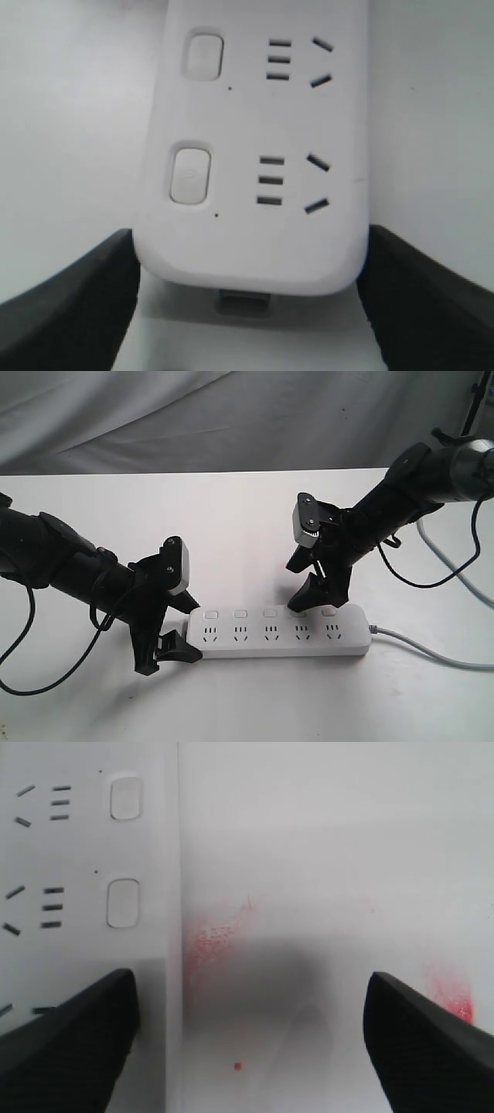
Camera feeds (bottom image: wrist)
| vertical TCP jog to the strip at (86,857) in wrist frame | up: 4.3 cm |
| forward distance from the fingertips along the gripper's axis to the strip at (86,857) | 3.8 cm |
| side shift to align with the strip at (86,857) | left: 6.0 cm |
